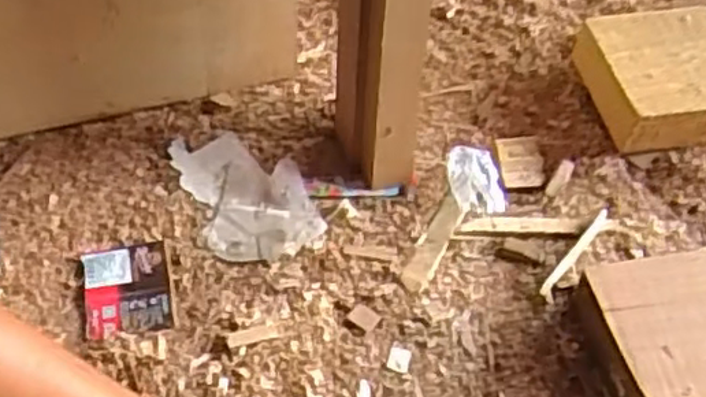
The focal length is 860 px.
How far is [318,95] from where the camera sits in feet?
3.12

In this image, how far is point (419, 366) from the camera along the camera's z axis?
760 millimetres

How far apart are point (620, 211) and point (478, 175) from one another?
5.79 inches

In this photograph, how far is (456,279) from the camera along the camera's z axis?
0.82 metres

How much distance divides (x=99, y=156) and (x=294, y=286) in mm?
254

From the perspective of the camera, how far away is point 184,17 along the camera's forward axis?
86.3cm

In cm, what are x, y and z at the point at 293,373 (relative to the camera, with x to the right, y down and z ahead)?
(-5.2, 15.3, 74.9)

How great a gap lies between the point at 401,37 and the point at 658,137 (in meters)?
0.30

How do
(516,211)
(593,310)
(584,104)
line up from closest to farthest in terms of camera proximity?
(593,310) < (516,211) < (584,104)

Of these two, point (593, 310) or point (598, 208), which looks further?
point (598, 208)

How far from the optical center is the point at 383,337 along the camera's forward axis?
0.78m

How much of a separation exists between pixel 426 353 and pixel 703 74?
1.413 feet

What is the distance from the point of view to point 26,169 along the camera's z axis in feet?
2.80

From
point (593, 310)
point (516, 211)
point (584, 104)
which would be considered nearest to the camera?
point (593, 310)

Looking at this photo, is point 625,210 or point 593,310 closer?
point 593,310

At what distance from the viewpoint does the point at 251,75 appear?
940 millimetres

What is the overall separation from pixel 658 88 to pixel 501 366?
0.34m

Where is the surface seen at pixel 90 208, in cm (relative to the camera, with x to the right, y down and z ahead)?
(-26.1, 1.0, 84.2)

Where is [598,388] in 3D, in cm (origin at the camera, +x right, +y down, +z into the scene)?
(20.8, 16.1, 73.4)

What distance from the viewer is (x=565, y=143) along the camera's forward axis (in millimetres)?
918

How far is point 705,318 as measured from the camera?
0.73m

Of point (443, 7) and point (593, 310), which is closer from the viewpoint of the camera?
point (593, 310)

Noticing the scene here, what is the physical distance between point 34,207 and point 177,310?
7.31 inches
